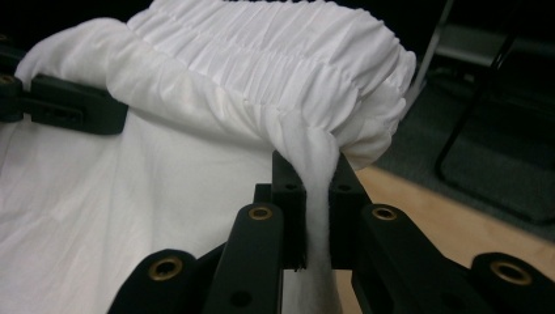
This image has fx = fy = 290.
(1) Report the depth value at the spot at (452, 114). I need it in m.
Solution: It's roughly 1.605 metres from the lens.
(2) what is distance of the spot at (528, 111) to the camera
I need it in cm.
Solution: I'd estimate 164.0 centimetres.
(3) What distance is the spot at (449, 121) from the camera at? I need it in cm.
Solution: The spot at (449, 121) sits about 156.1 centimetres away.
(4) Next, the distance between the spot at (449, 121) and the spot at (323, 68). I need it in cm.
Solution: About 175.0 centimetres, straight-line.
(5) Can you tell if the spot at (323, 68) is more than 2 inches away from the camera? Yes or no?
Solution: Yes.
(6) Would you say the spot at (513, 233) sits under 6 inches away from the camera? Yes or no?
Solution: No.
